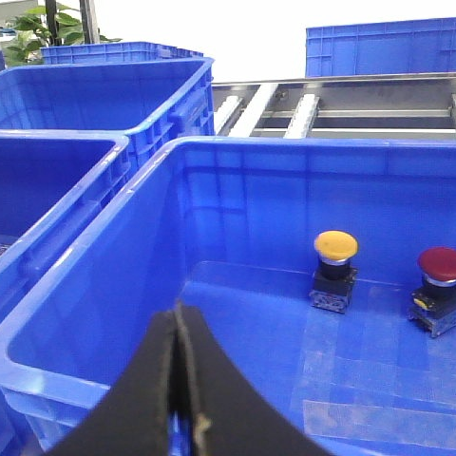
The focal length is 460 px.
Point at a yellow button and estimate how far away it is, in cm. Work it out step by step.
Position in the image: (335, 247)
Edges: (313, 246), (357, 246)
Span in the image = 357 − 313 = 44 px
True span ≈ 3.7 cm
Depth = focal length × true span / span in the image = 460 × 3.7 / 44 = 38.7 cm
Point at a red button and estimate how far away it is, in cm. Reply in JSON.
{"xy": [442, 263], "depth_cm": 37.9}
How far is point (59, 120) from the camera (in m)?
0.90
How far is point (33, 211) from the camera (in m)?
0.60
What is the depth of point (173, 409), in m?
0.09
